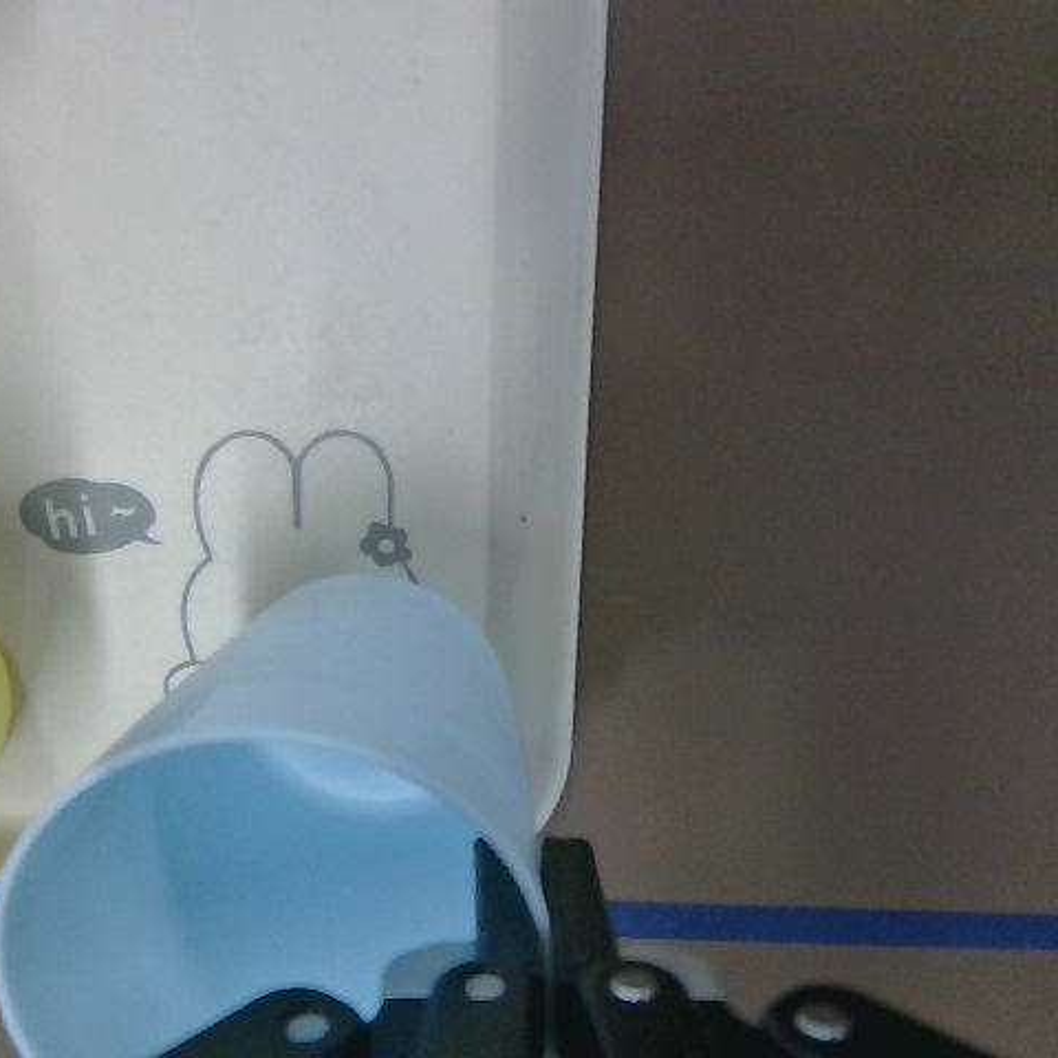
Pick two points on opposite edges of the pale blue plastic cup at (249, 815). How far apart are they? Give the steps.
True size ≈ 7.3 cm
Opposite edges: (9, 859), (523, 766)
Size in pixels = √((523 − 9)² + (859 − 766)²) = 522 px
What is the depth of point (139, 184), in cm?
19.8
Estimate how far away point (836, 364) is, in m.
0.207
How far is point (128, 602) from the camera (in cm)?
21.9
